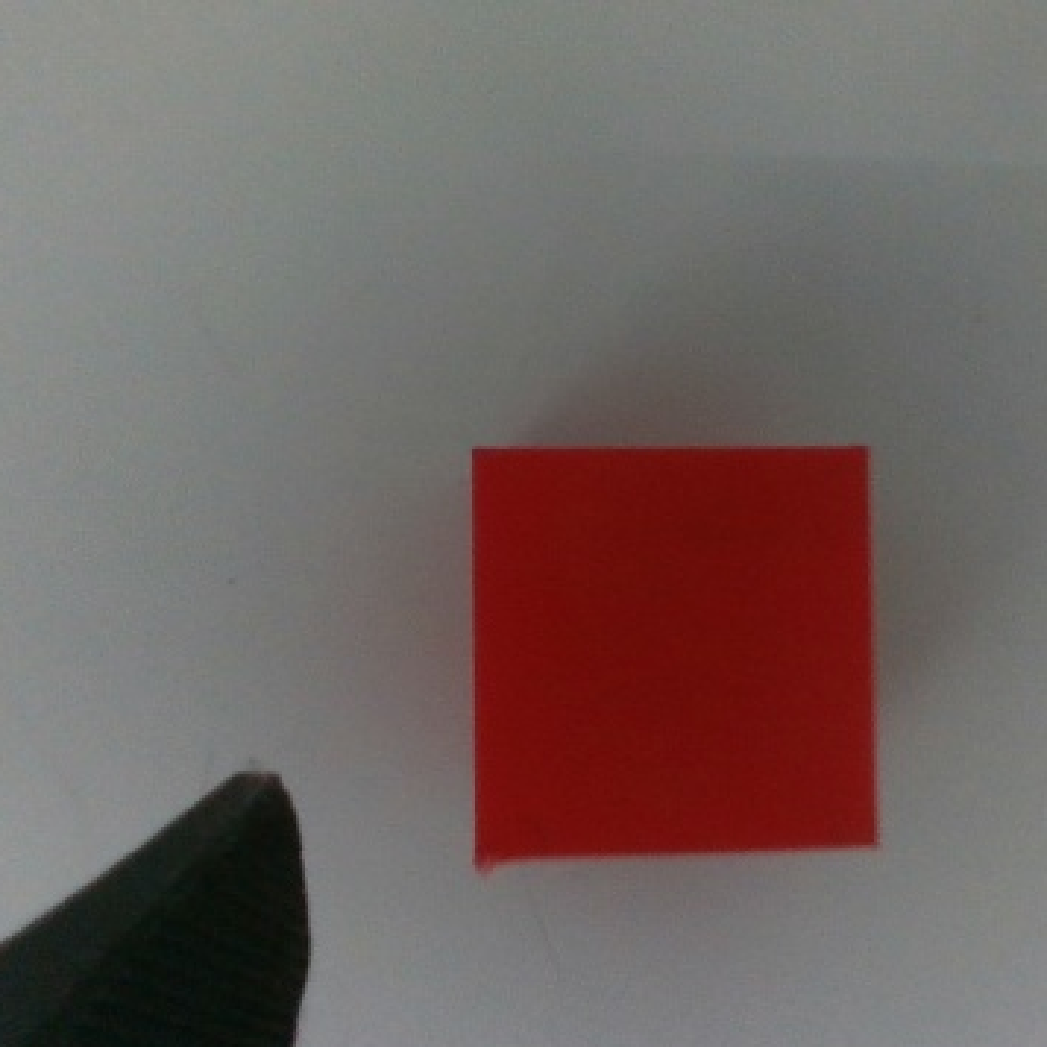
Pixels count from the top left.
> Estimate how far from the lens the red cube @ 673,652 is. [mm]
About 152 mm.
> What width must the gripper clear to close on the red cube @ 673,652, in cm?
Close to 4.6 cm.
